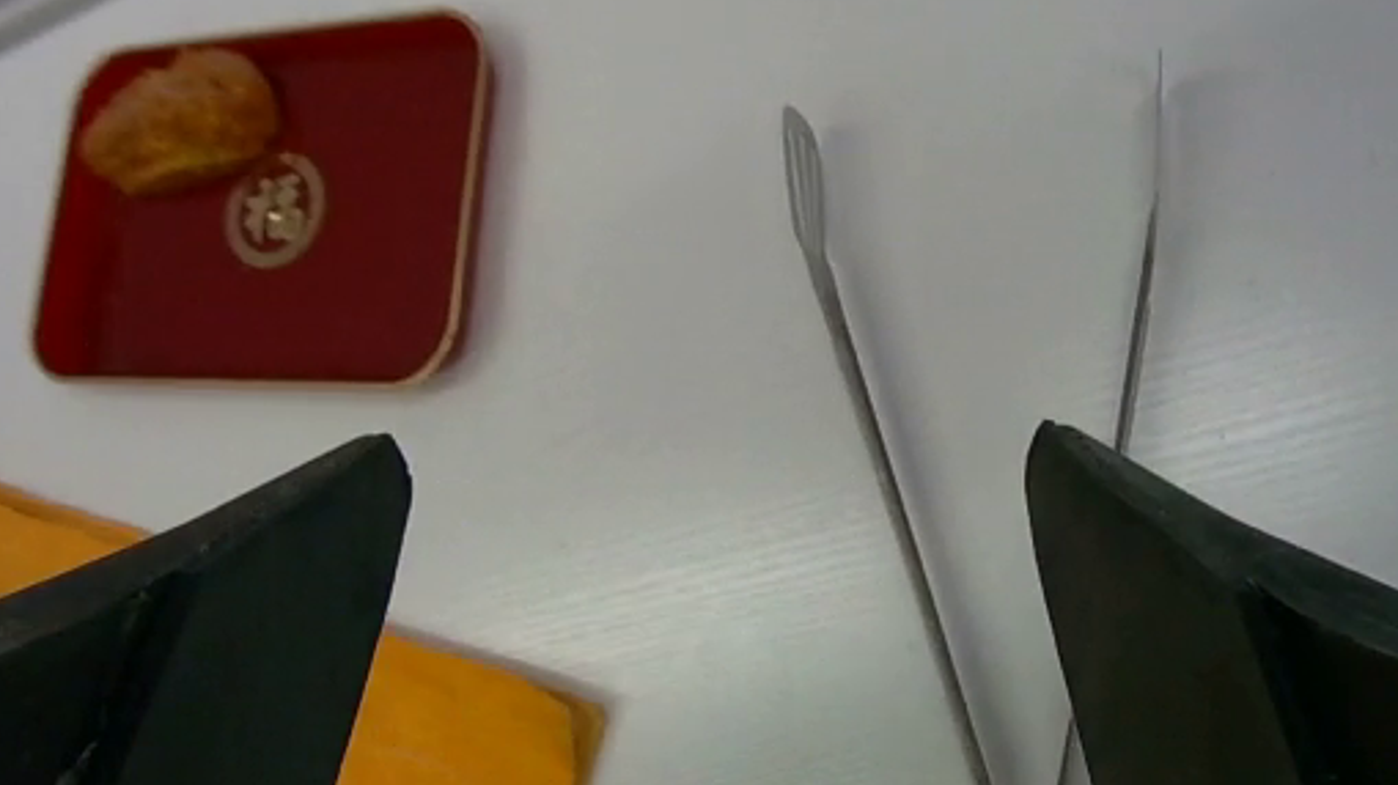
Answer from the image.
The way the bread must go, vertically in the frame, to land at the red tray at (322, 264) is down.
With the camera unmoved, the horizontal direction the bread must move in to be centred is right.
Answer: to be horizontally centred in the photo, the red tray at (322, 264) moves right.
